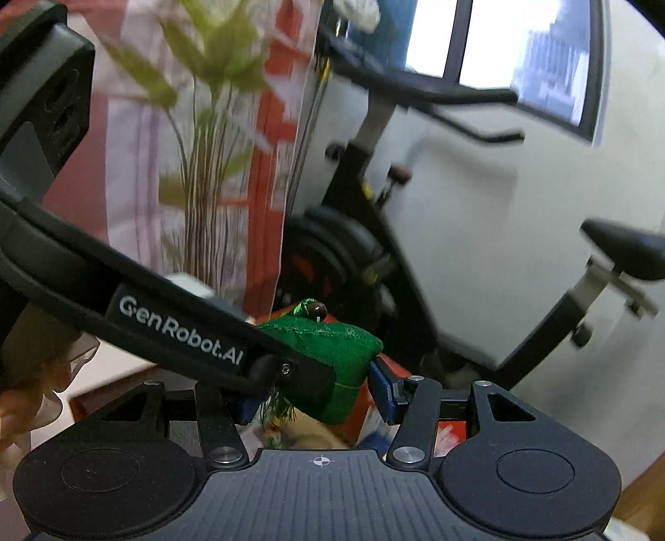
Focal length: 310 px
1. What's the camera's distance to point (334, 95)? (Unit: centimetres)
92.1 centimetres.
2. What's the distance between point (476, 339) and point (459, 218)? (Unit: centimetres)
38.3 centimetres.
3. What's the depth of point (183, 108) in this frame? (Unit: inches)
15.2 inches.
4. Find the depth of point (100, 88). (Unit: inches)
10.4 inches.
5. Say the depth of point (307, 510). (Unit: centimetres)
4.3 centimetres.
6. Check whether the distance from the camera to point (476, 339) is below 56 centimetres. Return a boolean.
False
